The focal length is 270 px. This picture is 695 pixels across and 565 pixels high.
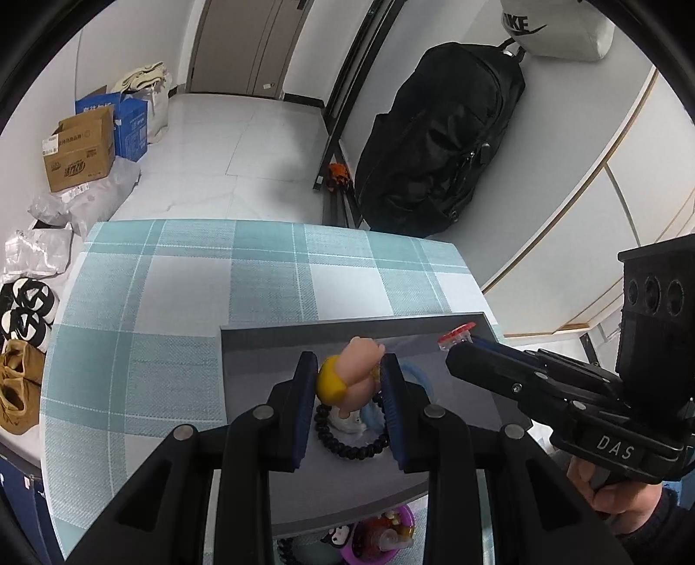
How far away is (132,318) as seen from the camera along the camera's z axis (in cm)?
14.9

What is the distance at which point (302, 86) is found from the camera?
170.4 centimetres

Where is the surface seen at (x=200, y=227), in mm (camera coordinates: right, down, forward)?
(-138, -66, 221)

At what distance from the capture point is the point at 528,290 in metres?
0.513

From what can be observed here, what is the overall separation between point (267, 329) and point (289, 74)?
237.4 cm

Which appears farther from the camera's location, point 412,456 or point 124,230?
point 124,230

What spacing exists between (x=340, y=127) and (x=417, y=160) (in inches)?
26.73

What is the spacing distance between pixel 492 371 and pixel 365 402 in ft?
0.200

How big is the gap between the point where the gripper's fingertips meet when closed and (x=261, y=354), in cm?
5.0

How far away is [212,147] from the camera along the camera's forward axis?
3.396 ft

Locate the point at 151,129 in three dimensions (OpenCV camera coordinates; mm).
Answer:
(-952, -815, 845)

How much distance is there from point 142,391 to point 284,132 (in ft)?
5.344

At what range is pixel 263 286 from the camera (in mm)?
211

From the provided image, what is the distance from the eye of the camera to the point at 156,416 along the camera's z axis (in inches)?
4.82

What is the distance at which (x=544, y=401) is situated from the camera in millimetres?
82

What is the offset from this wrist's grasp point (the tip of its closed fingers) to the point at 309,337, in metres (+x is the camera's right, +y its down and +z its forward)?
(-0.020, -0.012, 0.013)

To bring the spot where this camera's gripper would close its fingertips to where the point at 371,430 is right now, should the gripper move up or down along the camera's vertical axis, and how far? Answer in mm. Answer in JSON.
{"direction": "down", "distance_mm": 56}

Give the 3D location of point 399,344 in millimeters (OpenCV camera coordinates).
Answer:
(39, 36, 194)

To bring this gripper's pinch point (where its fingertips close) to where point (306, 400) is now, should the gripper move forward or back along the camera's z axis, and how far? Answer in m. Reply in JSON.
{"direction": "back", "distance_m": 0.042}

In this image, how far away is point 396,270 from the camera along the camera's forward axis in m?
0.275

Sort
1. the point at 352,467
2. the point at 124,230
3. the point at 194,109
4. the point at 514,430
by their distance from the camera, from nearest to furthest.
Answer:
the point at 514,430 → the point at 352,467 → the point at 124,230 → the point at 194,109

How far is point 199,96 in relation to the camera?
1434 mm

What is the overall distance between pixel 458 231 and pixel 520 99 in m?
0.315

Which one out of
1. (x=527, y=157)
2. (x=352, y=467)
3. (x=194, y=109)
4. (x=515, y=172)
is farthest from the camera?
(x=194, y=109)

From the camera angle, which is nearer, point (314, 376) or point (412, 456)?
point (412, 456)

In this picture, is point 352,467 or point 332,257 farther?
point 332,257

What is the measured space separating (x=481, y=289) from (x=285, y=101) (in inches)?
88.60
